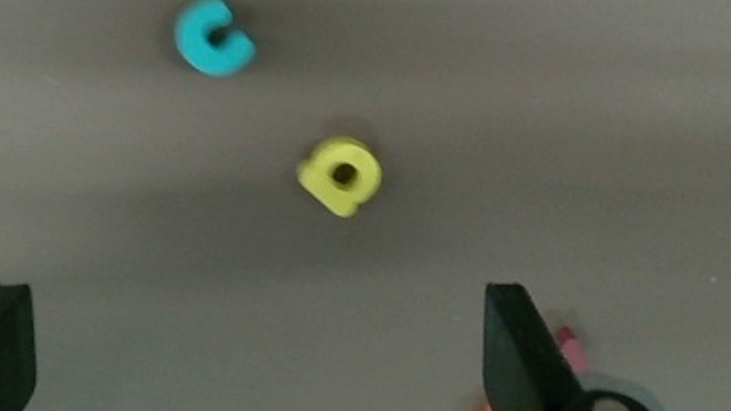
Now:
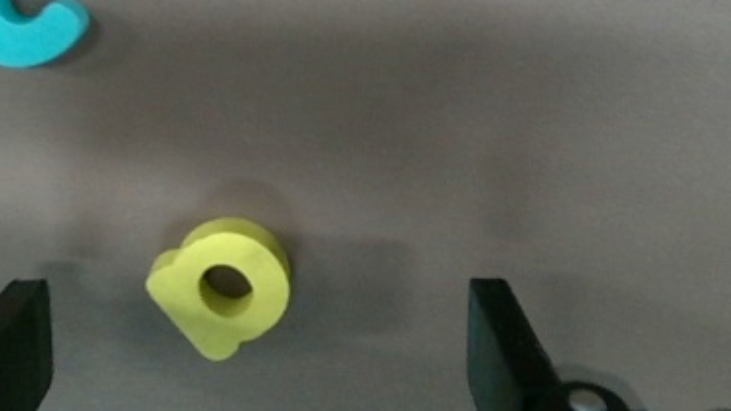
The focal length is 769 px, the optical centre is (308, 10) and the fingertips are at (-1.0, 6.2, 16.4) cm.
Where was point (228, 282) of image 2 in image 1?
[345, 172]
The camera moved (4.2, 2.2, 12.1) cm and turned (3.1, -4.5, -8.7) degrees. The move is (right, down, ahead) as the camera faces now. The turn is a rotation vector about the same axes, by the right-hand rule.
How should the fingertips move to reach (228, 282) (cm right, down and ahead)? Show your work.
Match in image 1: (345, 172)
Lens distortion: small
Corrected for the turn = (345, 172) rotated by (-3.1, 4.5, 8.7) degrees = (378, 225)
Parallax in x = 378 − 228 = 150 px
Pixels from centre = 378 − 308 = 70 px
Depth = (focal length × move right − pixels from centre × move ahead) ÷ parallax = (769 × 4.2 − 70 × 12.1) ÷ 150 = (3229.8 − 847) ÷ 150 = 2382.8 ÷ 150 = 15.9 cm
Right of the camera = (x − centre x) × depth ÷ focal length = (228 − 308) × 15.9 ÷ 769 = -1.7 cm
Down from the camera = (y − centre y) × depth ÷ focal length = (282 − 10) × 15.9 ÷ 769 = 5.6 cm
From the fingertips = (right, down, depth) − fingertips = (-1.7, 5.6, 15.9) − (-1.0, 6.2, 16.4) = (-0.7, -0.6, -0.5) cm
Between the fingers? yes
